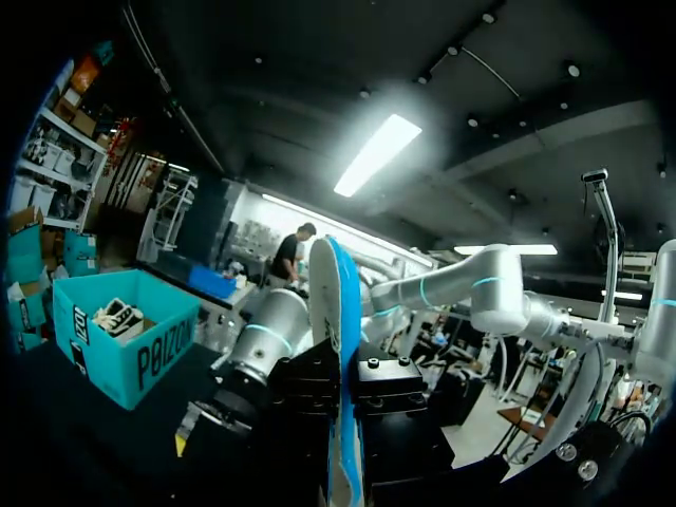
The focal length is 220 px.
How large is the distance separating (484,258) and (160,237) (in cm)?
447.9

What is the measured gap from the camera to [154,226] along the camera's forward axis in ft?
9.762

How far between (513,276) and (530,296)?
0.404 ft

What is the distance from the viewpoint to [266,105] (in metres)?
2.360

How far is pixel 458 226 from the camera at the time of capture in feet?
12.649

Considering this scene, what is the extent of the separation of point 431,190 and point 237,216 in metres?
3.861

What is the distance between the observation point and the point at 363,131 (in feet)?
7.993

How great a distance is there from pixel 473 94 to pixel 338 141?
1.935 m

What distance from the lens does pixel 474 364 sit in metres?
1.882

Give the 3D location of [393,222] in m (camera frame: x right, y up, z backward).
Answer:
(1.092, 0.826, -4.802)

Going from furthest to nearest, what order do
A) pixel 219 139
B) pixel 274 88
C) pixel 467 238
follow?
pixel 467 238, pixel 219 139, pixel 274 88

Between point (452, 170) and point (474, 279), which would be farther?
point (452, 170)

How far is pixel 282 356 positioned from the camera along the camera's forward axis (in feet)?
1.150

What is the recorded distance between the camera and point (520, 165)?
1806mm

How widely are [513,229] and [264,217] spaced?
491.0 centimetres

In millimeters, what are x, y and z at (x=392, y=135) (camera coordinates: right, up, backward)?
(403, 1033, -1626)

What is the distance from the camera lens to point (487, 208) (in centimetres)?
282.5

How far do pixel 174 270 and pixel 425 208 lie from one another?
3.766m

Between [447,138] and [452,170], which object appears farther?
[452,170]

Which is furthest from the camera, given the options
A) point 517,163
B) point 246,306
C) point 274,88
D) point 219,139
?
point 219,139

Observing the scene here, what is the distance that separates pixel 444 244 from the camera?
4.745m

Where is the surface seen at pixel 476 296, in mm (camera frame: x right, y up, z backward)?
(275, -75, -400)

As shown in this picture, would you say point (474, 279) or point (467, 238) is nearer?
point (474, 279)
